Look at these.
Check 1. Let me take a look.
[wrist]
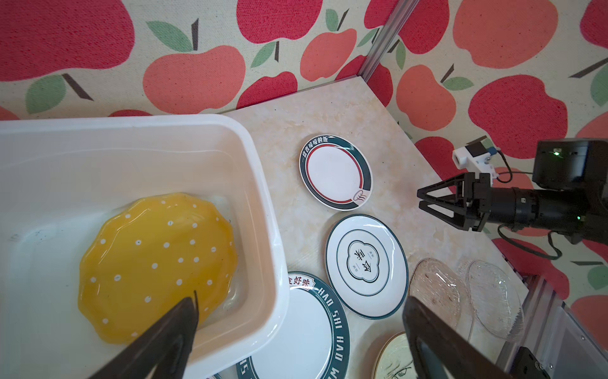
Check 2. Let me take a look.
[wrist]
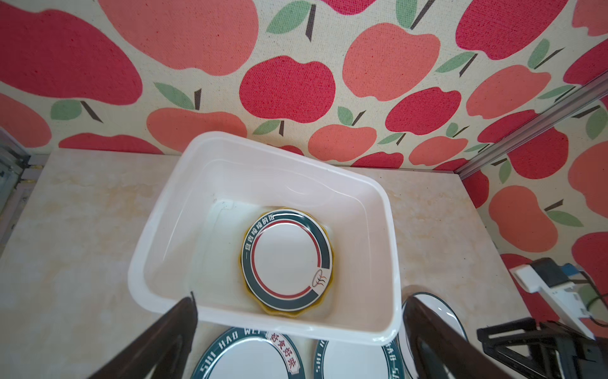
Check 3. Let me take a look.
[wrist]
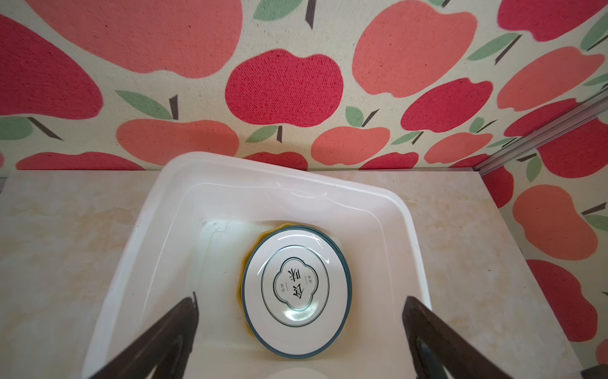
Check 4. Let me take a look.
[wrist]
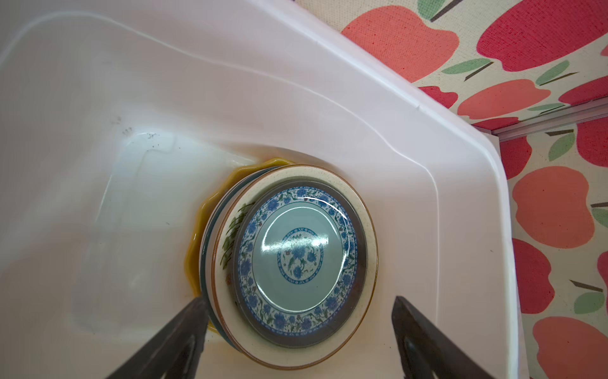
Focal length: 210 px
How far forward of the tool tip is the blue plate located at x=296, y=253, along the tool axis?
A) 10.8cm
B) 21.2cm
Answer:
A
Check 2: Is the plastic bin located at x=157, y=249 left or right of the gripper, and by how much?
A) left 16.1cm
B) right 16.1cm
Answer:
A
